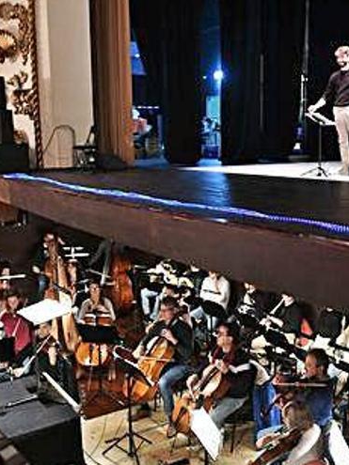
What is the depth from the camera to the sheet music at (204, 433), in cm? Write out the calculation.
Opposite edges: (190, 410), (220, 452)
True size parallel to the image plane ≈ 34.8 cm
Apparent size = √((220 - 190)² + (452 - 410)²) = 52 px
Focal length ≈ 650 px
Depth = focal length · true size / apparent size = 650 · 34.8 / 52 = 435.0 cm
